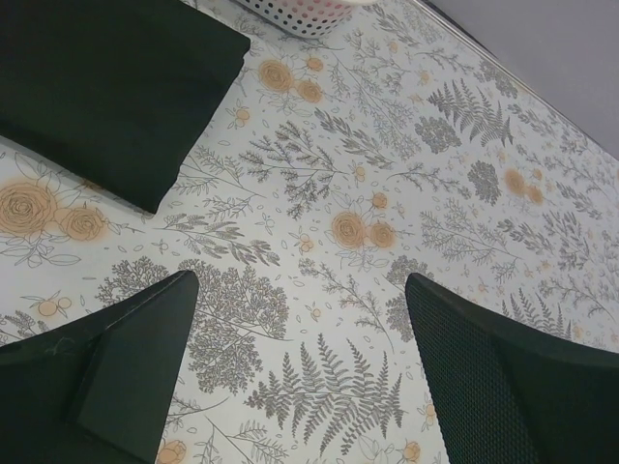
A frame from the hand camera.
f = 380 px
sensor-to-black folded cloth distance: 302 mm
